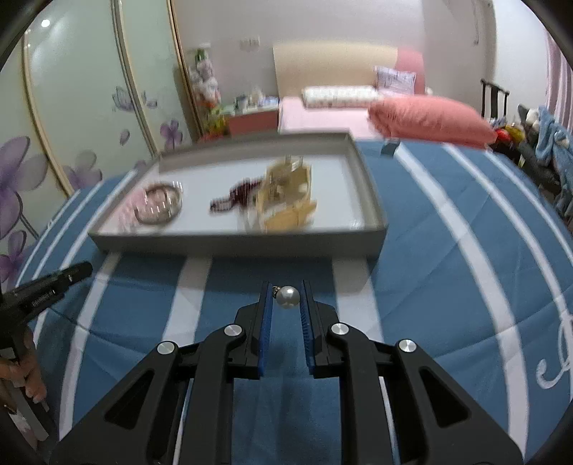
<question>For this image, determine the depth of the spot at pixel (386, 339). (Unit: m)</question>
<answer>It's about 0.123 m away.</answer>
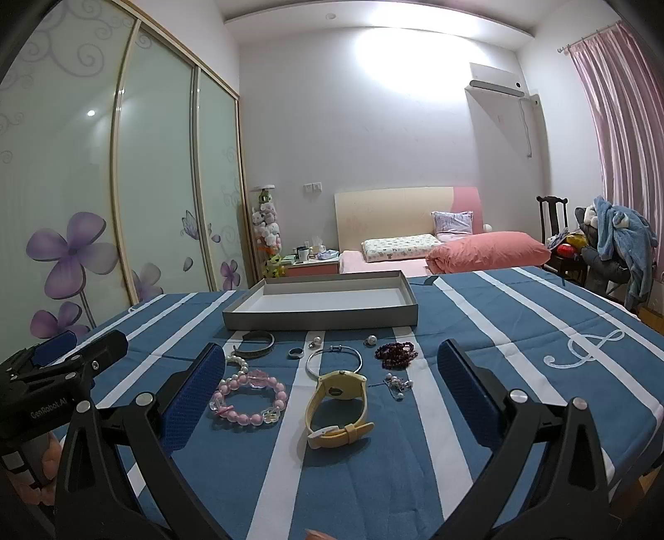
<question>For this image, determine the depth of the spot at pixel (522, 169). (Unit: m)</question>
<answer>It's about 2.171 m away.</answer>
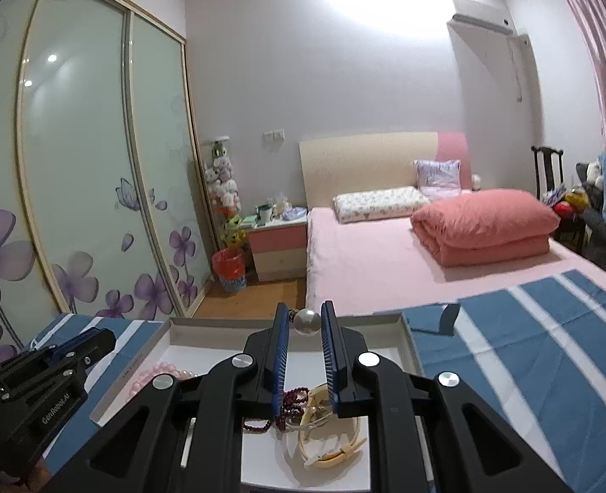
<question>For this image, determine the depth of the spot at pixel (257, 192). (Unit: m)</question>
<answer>It's about 2.182 m away.</answer>
